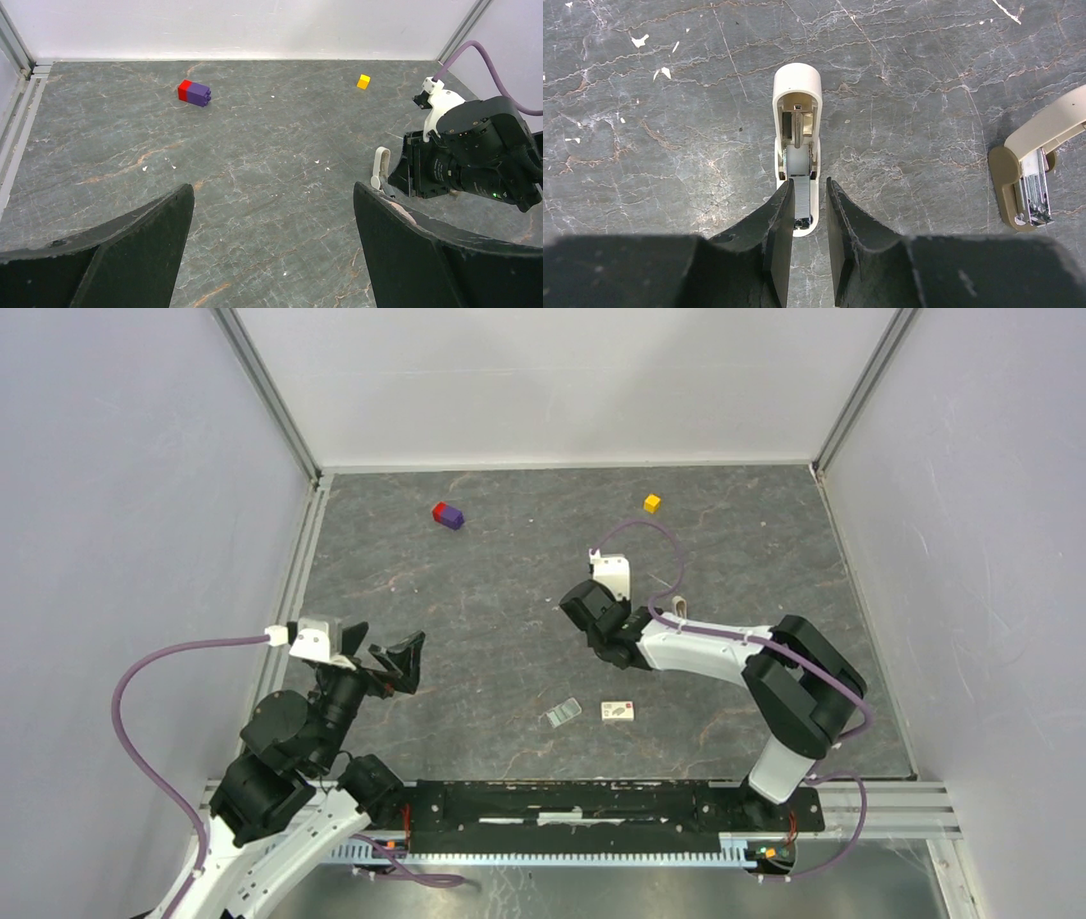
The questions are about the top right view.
Measured left/right from the fingertips, the white mini stapler seen at (798, 129) sits 0.007 m left.
The white mini stapler seen at (798, 129) sits 0.144 m from the camera.
